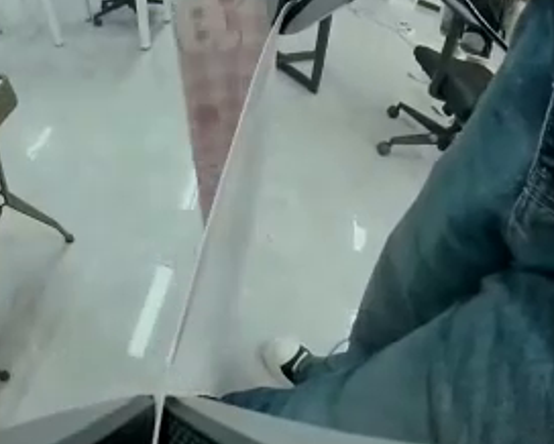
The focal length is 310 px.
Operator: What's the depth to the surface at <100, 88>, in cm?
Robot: 139.6 cm.
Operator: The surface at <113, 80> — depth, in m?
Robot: 1.453 m.
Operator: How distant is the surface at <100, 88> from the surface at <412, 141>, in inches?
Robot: 62.2 in.
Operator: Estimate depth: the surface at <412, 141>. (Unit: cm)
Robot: 150.9 cm.
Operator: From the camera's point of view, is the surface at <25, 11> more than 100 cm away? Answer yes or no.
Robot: Yes.
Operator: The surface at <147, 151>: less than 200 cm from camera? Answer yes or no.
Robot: Yes.
